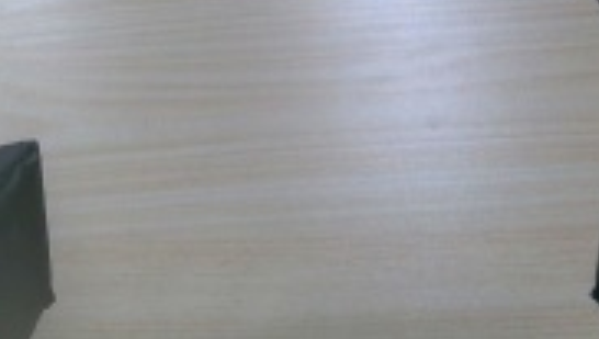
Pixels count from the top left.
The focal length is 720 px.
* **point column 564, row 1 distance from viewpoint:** 271 mm.
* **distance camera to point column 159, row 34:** 264 mm.
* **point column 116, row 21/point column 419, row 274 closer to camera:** Point column 419, row 274.
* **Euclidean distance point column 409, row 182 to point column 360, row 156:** 17 mm.
